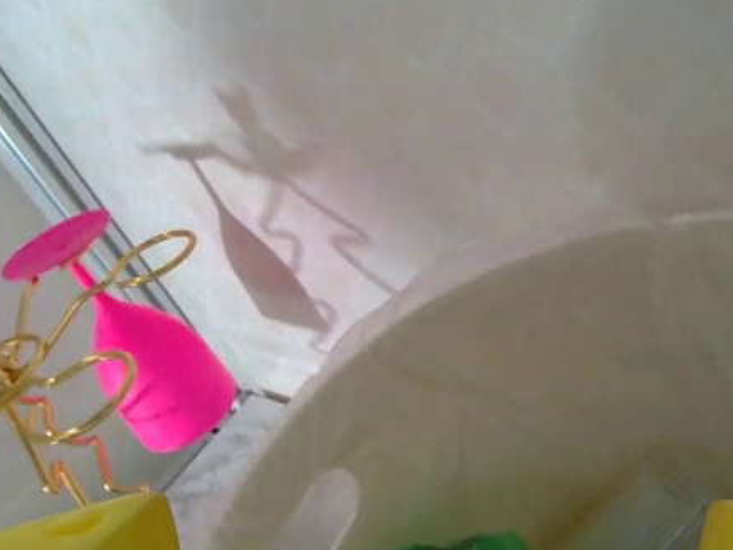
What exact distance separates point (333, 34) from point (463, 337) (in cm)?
17.0

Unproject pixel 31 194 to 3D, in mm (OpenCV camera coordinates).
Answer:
(-313, -76, 655)

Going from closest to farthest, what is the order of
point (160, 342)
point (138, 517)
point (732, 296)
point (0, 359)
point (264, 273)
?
point (138, 517) → point (732, 296) → point (0, 359) → point (160, 342) → point (264, 273)

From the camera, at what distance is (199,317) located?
72.6 centimetres

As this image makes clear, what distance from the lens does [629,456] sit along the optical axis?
0.29 m

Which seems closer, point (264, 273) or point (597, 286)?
point (597, 286)

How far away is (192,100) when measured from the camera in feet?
1.46

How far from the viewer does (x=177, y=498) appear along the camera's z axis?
0.68 m

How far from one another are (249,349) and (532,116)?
0.48 meters

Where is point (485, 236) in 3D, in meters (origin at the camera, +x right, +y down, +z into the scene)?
(0.067, -0.022, 0.366)

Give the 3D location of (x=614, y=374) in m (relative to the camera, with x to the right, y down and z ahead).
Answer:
(0.105, 0.042, 0.270)

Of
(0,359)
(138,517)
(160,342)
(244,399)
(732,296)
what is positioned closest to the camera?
(138,517)

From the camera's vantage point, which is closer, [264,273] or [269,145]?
[269,145]

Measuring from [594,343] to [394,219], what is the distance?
0.17m

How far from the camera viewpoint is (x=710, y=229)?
8.76 inches

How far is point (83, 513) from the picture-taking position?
0.09 m

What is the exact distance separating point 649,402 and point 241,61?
285 millimetres

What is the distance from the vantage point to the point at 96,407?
71.7 centimetres

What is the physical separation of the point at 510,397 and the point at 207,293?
0.45m

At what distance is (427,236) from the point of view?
396mm

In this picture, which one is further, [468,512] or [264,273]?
[264,273]

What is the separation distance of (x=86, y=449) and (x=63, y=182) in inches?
10.80

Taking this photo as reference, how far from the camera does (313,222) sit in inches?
18.15
